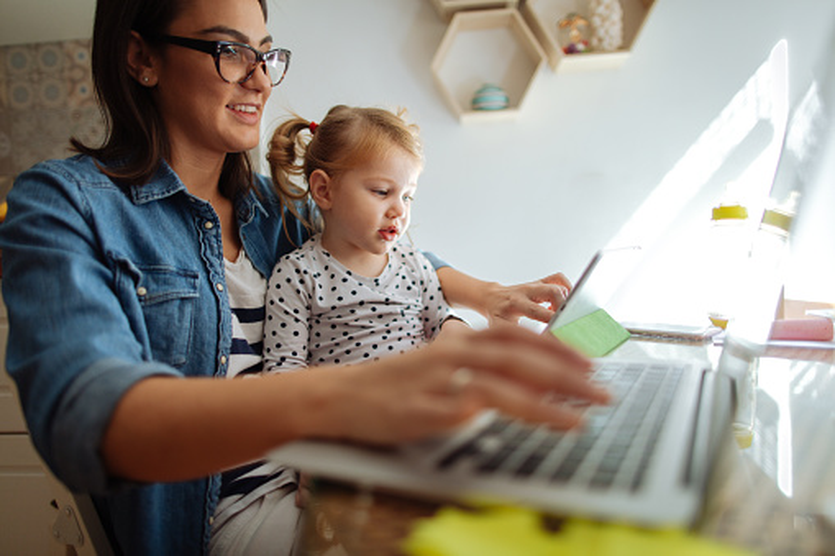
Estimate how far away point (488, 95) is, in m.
1.915
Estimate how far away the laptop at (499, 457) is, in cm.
34.6
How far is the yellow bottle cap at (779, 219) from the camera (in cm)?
81.9
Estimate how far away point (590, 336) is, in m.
0.934
